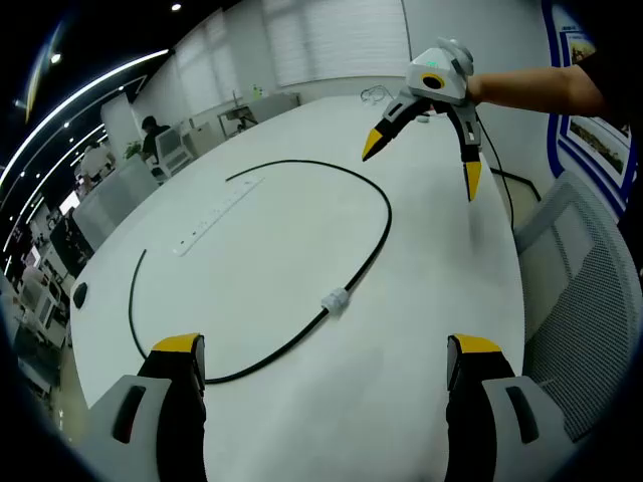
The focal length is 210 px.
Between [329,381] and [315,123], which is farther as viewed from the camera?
[315,123]

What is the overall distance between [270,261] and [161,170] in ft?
8.873

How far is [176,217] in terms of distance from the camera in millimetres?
482

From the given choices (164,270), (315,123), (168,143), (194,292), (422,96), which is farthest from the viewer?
(168,143)

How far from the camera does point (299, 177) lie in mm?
498

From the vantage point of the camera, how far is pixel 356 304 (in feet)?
0.810

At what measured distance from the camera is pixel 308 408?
167mm

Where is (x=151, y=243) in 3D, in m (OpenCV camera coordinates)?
(-0.453, 0.000, 0.417)

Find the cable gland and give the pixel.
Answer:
(334, 298)

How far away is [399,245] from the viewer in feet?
0.992

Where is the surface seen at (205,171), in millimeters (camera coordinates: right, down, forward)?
(-465, -280, 698)

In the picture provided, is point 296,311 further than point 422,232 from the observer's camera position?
No

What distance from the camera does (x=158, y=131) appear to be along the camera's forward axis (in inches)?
73.89

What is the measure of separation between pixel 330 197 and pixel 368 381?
1.089 ft

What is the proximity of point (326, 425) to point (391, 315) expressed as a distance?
0.471 ft

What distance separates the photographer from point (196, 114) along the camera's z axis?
3.230 meters

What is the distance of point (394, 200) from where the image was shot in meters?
0.383

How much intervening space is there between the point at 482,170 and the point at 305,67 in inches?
105.71
